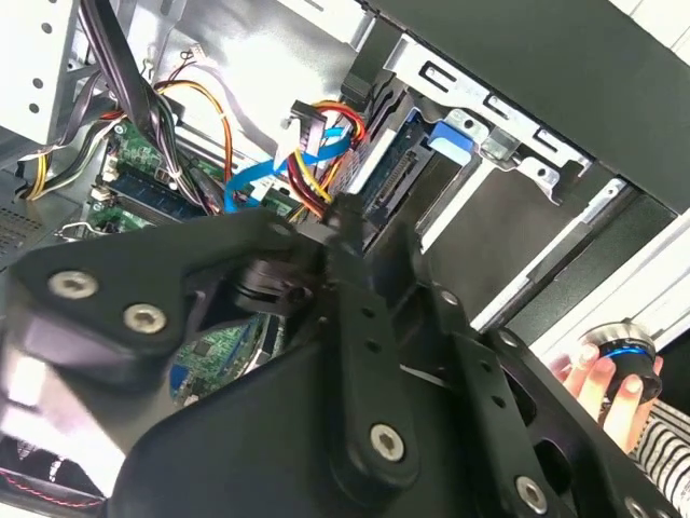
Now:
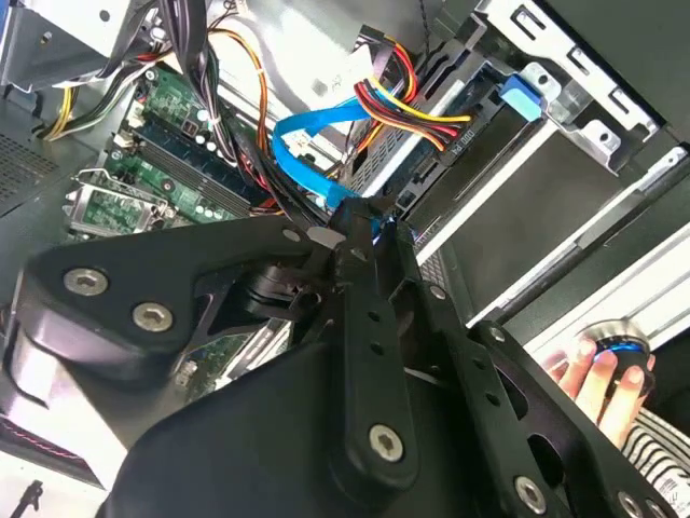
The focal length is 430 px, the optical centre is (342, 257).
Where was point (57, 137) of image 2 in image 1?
[39, 196]
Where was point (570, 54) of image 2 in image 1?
[487, 101]
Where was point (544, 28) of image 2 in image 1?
[455, 80]
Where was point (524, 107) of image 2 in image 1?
[455, 152]
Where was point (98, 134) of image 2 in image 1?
[79, 187]
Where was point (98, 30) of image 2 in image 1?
[31, 122]
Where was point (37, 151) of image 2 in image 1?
[20, 212]
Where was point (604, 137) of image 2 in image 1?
[541, 172]
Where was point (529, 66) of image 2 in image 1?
[452, 112]
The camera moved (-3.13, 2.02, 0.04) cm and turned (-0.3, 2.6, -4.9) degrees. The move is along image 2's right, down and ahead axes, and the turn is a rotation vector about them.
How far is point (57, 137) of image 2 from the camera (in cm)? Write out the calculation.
Same point in image 1: (39, 196)
Lens distortion: small
With the camera's turn undone = (39, 196) rotated by (0.3, -2.6, 4.9) degrees = (15, 164)
Shift in x = 15 - 57 = -42 px
Pixels from centre = 15 - 342 = -327 px
Depth = (focal length * move right - pixels from centre * move ahead) / shift = (430 * (-3.13) - (-327) * 0.04) / (-42) = (-1345.9 - (-13.08)) / (-42) = -1332.82 / (-42) = 31.7 cm
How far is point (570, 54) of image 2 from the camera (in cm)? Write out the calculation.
Same point in image 1: (487, 101)
Lens distortion: small
With the camera's turn undone = (487, 101) rotated by (0.3, -2.6, 4.9) degrees = (478, 113)
Shift in x = 478 - 570 = -92 px
Pixels from centre = 478 - 342 = 136 px
Depth = (focal length * move right - pixels from centre * move ahead) / shift = (430 * (-3.13) - 136 * 0.04) / (-92) = (-1345.9 - 5.44) / (-92) = -1351.34 / (-92) = 14.7 cm
